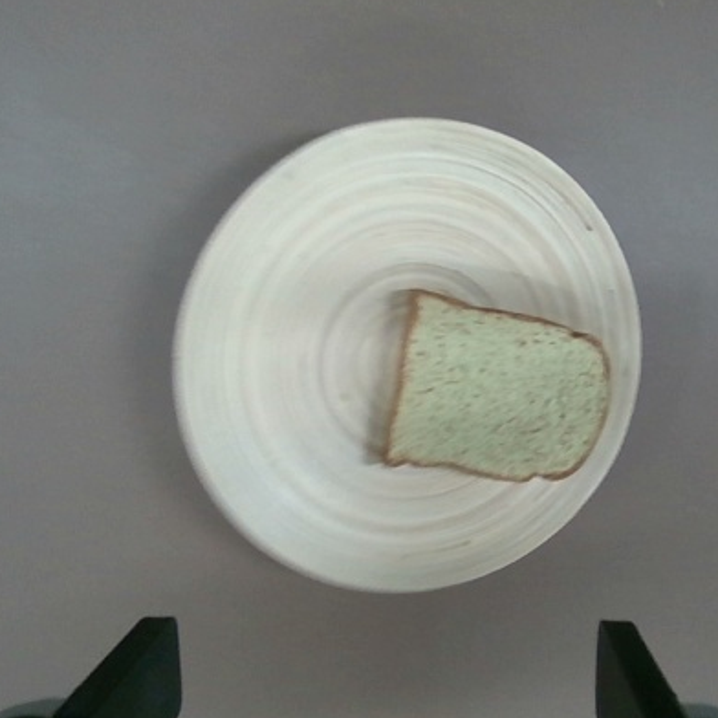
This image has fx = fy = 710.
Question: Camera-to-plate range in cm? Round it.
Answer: 44

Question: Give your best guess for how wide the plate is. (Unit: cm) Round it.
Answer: 30

